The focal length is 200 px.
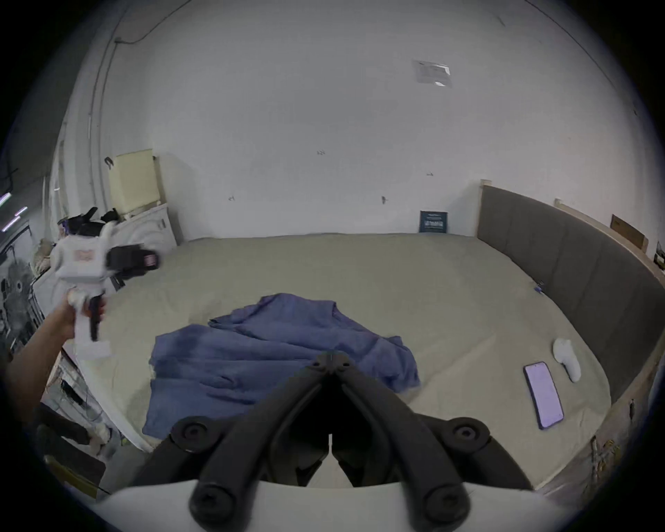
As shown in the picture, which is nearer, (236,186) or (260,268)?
(260,268)

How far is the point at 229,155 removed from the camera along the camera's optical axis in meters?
1.022

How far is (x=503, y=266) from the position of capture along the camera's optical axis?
0.588 metres

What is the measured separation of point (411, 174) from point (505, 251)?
633 mm

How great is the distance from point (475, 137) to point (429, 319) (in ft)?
3.580

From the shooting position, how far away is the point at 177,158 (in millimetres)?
1046

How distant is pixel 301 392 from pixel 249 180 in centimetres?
128.5

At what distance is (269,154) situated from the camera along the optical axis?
1.005m

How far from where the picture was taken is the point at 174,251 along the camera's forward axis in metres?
1.087

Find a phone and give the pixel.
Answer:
[544, 393]

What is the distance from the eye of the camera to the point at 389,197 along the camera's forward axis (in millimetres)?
1044

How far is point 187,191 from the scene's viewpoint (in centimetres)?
117.0

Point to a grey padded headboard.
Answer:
(561, 273)

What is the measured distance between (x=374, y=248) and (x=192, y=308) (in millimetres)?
790

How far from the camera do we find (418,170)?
944mm

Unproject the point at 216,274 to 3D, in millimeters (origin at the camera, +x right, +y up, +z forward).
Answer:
(-497, -33, 754)

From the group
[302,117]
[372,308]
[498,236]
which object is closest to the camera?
[372,308]

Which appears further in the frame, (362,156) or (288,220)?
(288,220)

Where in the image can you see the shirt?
(273,355)

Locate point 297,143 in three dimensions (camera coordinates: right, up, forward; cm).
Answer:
(-19.7, 69.0, 96.1)
